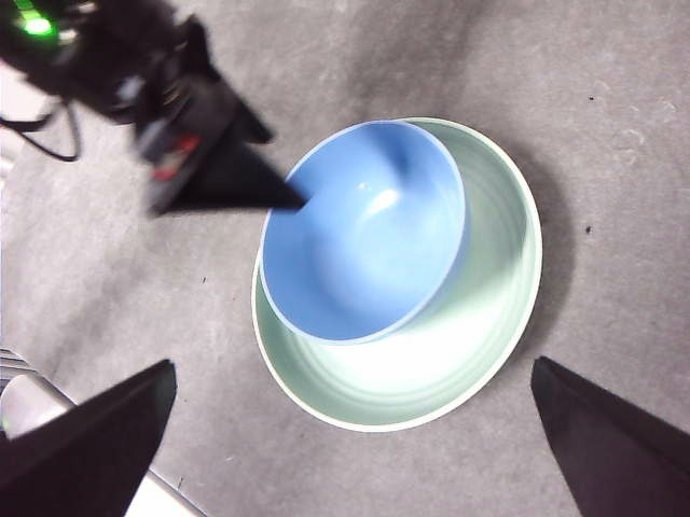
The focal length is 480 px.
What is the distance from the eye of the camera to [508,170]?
278 mm

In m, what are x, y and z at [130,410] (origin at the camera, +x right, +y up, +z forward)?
(-0.046, -0.032, 0.101)

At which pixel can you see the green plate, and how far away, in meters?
(490, 312), 0.281 meters

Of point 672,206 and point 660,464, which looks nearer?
point 660,464

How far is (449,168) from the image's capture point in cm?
26.5

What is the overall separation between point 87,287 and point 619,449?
53.2 cm

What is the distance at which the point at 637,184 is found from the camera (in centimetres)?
26.1

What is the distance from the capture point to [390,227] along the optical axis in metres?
0.332

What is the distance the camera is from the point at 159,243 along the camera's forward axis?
0.467 m

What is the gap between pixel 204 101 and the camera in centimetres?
24.1

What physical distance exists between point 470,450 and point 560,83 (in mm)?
225

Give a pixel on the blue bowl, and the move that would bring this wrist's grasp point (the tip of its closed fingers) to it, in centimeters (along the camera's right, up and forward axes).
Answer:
(366, 229), offset (0.8, 4.9, 21.9)

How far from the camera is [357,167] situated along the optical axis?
322mm

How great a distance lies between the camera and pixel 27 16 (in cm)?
21.8

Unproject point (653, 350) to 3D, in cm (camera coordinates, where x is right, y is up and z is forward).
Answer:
(14.4, -4.5, 23.5)

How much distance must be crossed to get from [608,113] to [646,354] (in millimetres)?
137

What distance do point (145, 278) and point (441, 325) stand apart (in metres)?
0.303

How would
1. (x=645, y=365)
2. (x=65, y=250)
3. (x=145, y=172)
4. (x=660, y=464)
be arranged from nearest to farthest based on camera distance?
1. (x=660, y=464)
2. (x=645, y=365)
3. (x=145, y=172)
4. (x=65, y=250)

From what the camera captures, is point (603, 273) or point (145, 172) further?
point (145, 172)
